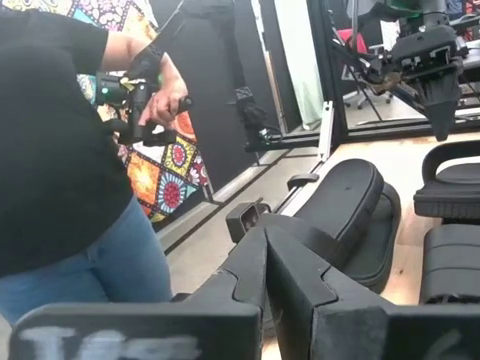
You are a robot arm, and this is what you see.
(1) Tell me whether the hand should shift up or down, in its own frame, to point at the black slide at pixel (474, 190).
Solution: Shift down.
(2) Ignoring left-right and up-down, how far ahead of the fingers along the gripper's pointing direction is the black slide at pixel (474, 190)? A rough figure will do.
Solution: 25 cm.
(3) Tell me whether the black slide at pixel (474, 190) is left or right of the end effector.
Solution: Hmm, right.
